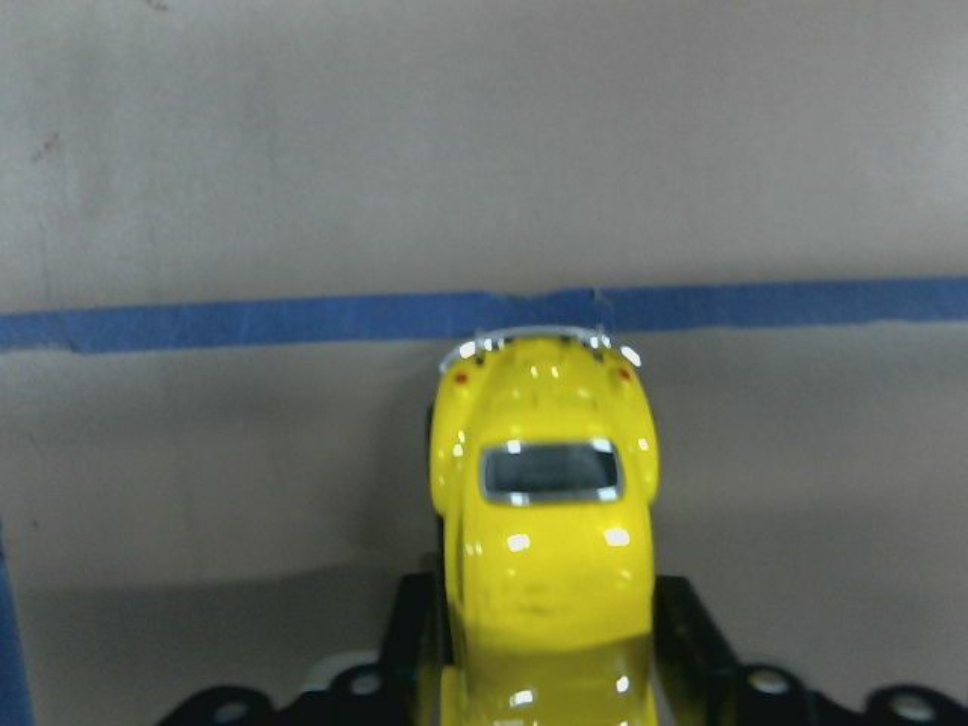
How far are the fingers' ends from the yellow beetle car at pixel (542,430)?
Options: 5.5 cm | 10.9 cm
5.5 cm

